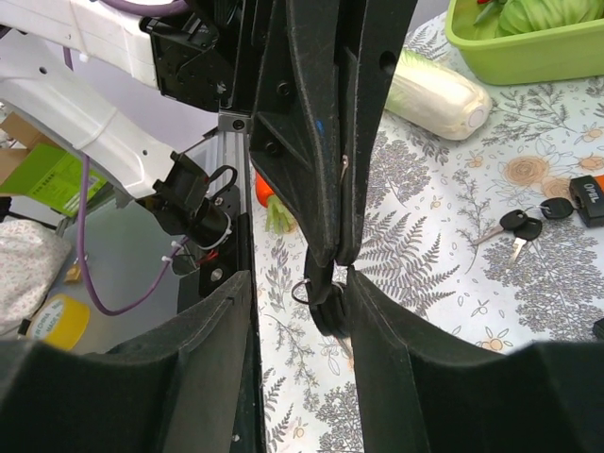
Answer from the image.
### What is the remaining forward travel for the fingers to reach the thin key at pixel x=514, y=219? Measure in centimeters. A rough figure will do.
15

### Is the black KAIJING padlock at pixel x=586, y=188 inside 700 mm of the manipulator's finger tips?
Yep

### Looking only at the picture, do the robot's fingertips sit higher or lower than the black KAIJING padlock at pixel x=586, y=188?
Lower

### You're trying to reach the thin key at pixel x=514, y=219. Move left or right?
right

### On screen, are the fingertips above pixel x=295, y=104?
Nope

